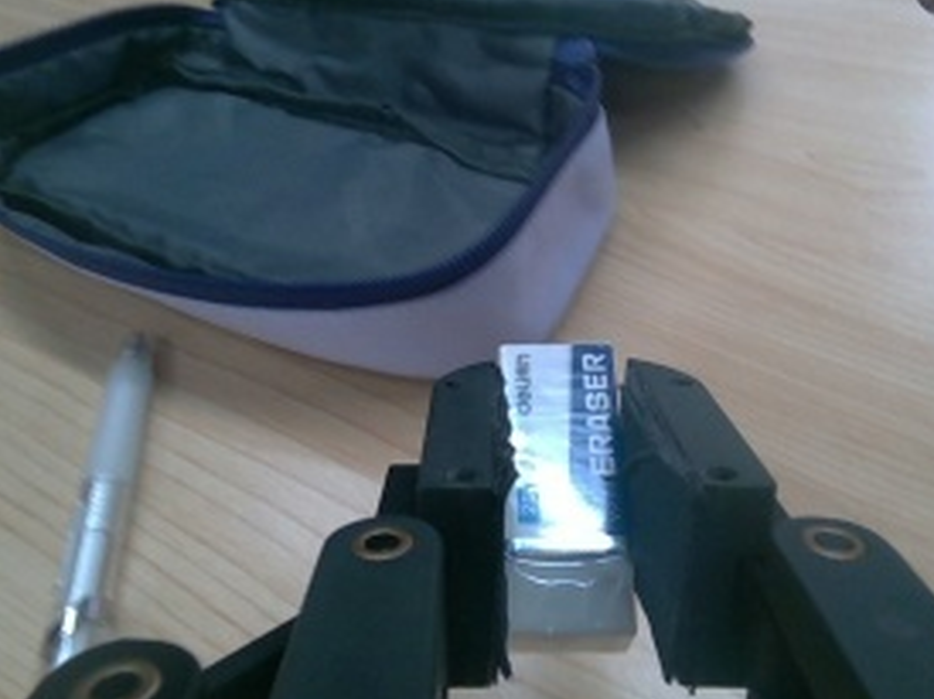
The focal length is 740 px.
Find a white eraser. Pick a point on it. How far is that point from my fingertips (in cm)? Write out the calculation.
Where the fingertips would meet: pixel (558, 424), depth ≈ 11.2 cm
White eraser: pixel (567, 424), depth ≈ 9.8 cm
Ahead = object depth − fingertip depth = 9.8 − 11.2 = -1.4 cm
Right of the fingertips ≈ 0.0 cm
Down from the fingertips ≈ -0.1 cm
Total distance = √(ahead² + right² + down²) = √((-1.4)² + 0.0² + (-0.1)²) = 1.4 cm
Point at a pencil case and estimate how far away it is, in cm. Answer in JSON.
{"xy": [288, 179], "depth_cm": 25.1}
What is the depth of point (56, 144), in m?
0.272
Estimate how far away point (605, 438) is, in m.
0.096
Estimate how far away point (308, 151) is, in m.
0.261
